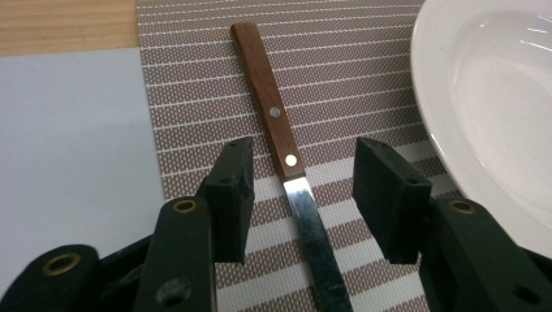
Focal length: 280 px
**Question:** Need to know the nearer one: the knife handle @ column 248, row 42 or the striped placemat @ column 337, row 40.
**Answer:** The knife handle

